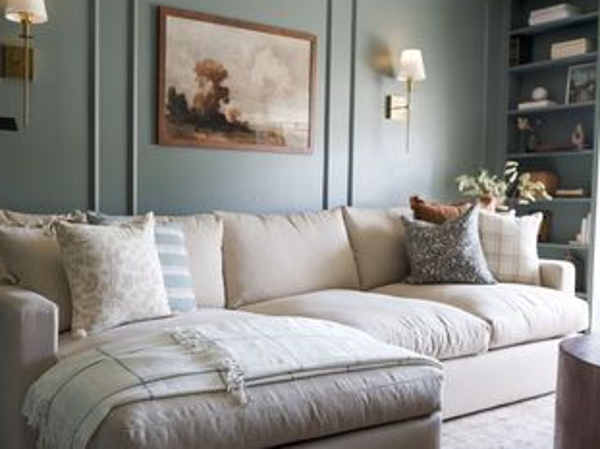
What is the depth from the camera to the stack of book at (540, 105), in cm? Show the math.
Opposite edges: (516, 109), (558, 105)
Real size parallel to the image plane ≈ 29.5 cm
Size in pixels = sqrt((558 - 516)^2 + (109 - 105)^2) = 42 px
Focal length ≈ 660 px
Distance from the camera = focal length * real size / size in pixels = 660 * 29.5 / 42 = 463.6 cm
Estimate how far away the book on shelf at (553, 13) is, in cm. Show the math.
Opposite edges: (528, 19), (578, 9)
Real size parallel to the image plane ≈ 34.6 cm
Size in pixels = sqrt((578 - 528)^2 + (19 - 9)^2) = 51 px
Distance from the camera = focal length * real size / size in pixels = 660 * 34.6 / 51 = 447.8 cm
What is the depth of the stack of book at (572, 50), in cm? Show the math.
Opposite edges: (549, 52), (591, 44)
Real size parallel to the image plane ≈ 28.2 cm
Size in pixels = sqrt((591 - 549)^2 + (52 - 44)^2) = 43 px
Distance from the camera = focal length * real size / size in pixels = 660 * 28.2 / 43 = 432.8 cm
